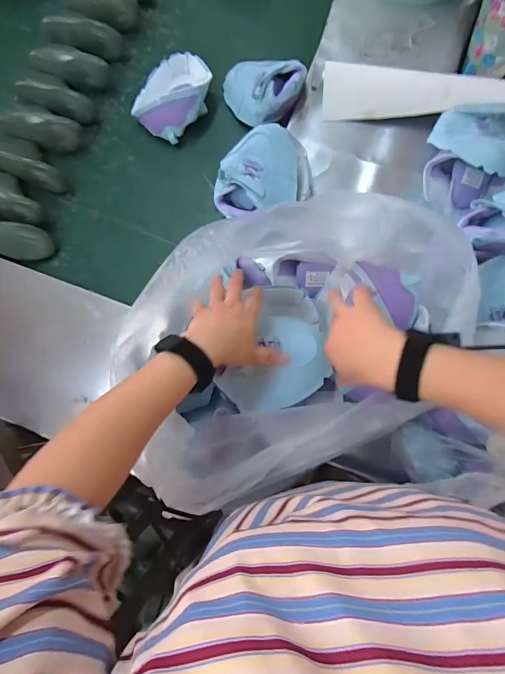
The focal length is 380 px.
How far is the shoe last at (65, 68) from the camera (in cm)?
72.4
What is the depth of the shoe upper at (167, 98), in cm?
69.7
